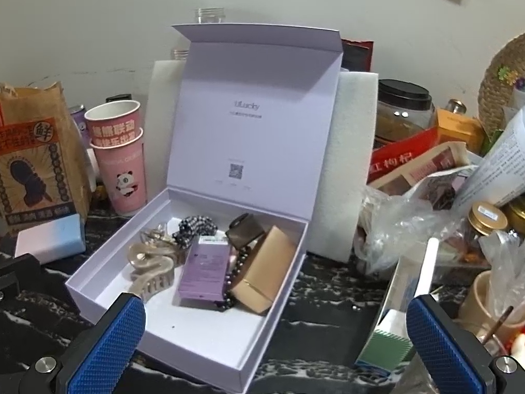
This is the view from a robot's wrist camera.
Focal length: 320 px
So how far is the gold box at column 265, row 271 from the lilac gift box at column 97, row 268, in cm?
21.0
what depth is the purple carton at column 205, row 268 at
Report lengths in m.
0.361
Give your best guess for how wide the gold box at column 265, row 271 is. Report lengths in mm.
48
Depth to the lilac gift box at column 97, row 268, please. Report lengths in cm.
34.5
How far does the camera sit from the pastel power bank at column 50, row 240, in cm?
38.4
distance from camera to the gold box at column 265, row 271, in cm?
35.3
